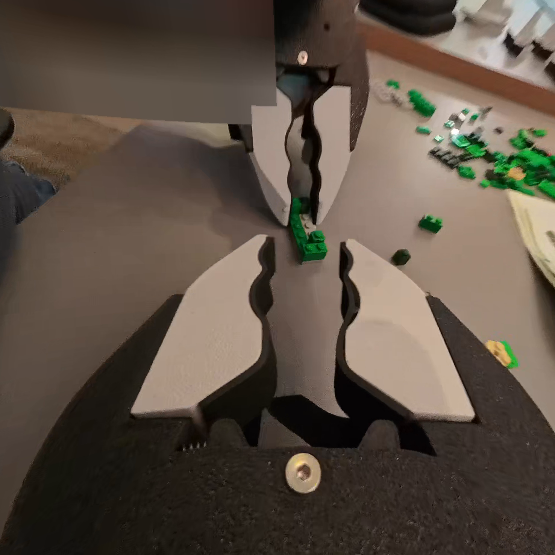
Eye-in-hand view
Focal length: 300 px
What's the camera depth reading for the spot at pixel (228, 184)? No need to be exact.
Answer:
Roughly 24 cm.
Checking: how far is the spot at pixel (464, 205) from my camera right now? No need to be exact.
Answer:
Roughly 27 cm.
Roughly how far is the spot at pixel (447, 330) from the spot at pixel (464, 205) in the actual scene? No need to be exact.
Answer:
Roughly 25 cm.
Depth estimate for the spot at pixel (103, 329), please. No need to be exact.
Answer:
Roughly 17 cm.
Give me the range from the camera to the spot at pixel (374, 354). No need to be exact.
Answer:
Roughly 7 cm.
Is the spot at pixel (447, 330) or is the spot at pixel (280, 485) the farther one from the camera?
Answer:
The spot at pixel (447, 330).
